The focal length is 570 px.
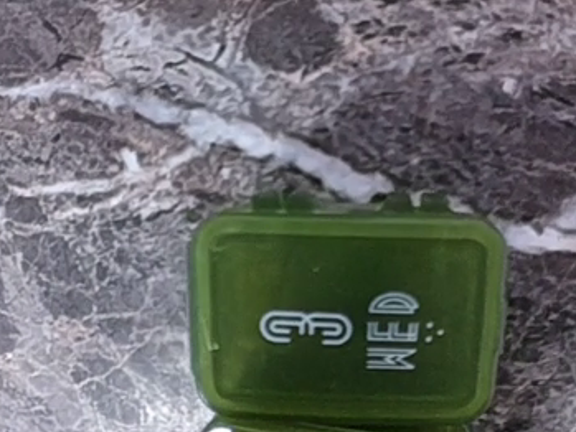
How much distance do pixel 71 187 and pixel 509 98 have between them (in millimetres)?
85

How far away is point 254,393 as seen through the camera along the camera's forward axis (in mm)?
82

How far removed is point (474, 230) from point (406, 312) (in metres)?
0.015

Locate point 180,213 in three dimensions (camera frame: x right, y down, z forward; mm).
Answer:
(-20, 0, 105)

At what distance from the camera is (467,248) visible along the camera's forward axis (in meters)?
0.076

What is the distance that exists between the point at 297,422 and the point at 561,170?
58 mm

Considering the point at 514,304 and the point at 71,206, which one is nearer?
the point at 514,304

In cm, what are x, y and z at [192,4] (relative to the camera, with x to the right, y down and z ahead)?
(-1.8, -3.8, 9.7)

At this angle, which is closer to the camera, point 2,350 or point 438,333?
point 438,333

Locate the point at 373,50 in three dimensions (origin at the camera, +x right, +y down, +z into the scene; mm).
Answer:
(14, -27, 90)

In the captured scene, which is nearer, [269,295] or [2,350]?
[269,295]

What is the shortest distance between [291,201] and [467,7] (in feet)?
0.147

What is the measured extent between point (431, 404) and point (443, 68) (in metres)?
0.053

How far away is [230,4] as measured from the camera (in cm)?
9.5

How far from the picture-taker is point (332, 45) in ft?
0.302

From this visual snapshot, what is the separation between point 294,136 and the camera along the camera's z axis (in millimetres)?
96

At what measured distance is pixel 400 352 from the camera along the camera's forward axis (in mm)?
78

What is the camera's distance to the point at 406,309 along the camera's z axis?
7.7cm

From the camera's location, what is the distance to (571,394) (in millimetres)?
91

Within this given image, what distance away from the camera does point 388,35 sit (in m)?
0.089
